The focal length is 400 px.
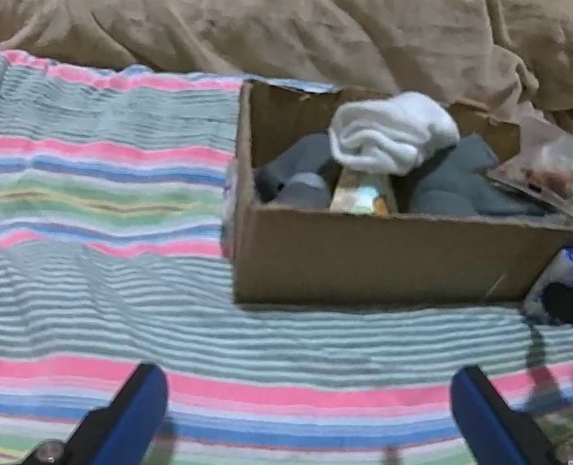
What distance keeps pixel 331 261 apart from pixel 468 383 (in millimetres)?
88

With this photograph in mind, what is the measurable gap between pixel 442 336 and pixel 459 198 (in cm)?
8.4

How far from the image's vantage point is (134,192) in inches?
10.10

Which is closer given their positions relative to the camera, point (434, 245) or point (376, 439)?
point (376, 439)

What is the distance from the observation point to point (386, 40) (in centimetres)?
34.7

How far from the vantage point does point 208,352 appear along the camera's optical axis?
0.552ft

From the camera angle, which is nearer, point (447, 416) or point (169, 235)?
point (447, 416)

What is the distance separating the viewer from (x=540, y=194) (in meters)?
0.22

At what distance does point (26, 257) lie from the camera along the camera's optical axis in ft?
0.62

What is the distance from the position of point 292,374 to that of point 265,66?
302 millimetres

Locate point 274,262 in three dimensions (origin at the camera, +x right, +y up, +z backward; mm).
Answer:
(-5, -13, -173)

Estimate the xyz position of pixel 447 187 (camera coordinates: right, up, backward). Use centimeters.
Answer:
(9.7, 2.8, -22.9)

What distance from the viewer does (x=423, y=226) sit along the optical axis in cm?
16.0

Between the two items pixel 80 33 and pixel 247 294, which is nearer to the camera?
pixel 247 294

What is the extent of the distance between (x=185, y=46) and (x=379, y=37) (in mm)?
186

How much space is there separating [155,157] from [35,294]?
13.6 centimetres

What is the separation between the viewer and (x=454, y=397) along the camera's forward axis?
0.11 metres

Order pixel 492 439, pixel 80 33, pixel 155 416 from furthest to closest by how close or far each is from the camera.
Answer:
pixel 80 33 > pixel 155 416 > pixel 492 439

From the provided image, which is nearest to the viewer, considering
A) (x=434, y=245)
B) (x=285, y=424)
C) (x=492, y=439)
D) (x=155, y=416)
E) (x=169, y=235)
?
(x=492, y=439)

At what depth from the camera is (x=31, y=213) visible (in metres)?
0.23

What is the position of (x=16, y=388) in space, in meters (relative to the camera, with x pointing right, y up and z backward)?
(-0.129, -0.070, -0.147)

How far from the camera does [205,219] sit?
0.25 meters
